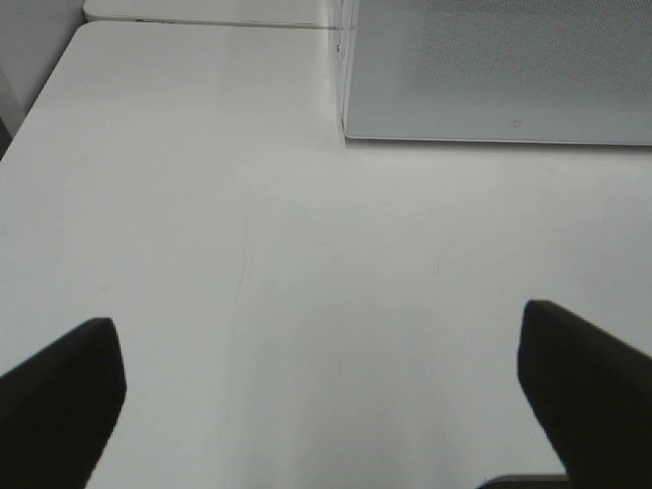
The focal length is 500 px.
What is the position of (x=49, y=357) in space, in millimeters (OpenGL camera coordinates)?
(-52, -26, -97)

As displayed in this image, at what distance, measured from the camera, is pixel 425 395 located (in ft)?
1.20

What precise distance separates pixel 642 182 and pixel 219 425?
465 millimetres

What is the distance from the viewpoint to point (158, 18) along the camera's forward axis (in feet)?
2.30

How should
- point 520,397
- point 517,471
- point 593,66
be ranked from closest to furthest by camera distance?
point 517,471 < point 520,397 < point 593,66

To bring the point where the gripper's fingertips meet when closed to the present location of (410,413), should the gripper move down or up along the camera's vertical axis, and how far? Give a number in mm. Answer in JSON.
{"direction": "down", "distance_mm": 103}

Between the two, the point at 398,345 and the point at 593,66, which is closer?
the point at 398,345

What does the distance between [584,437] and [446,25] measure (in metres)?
0.41

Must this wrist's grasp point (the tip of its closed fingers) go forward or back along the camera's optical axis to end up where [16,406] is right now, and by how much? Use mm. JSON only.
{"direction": "back", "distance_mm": 39}

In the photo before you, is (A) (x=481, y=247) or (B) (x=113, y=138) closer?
(A) (x=481, y=247)

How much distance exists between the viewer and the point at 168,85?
60.2 cm

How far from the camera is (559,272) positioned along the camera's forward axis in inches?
17.32

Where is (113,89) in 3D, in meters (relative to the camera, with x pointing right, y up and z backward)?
(-0.247, 0.156, -0.594)

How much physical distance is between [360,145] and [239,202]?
0.485 feet

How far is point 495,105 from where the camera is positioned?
0.50m

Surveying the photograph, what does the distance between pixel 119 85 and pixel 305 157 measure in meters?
0.25

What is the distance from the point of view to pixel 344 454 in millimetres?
337

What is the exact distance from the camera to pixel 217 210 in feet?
1.56

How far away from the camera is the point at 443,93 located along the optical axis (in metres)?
0.49

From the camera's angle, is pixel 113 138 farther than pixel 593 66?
Yes

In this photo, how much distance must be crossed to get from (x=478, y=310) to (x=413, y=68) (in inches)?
8.94

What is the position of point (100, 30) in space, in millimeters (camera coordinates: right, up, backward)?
(-299, 257, -678)

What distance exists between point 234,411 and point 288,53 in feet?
1.52

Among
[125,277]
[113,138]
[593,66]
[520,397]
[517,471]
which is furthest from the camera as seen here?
[113,138]

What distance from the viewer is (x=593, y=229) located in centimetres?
47.3

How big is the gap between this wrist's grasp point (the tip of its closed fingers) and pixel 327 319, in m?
0.29

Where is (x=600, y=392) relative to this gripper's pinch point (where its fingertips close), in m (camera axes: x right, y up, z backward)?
(0.050, 0.001, 0.029)
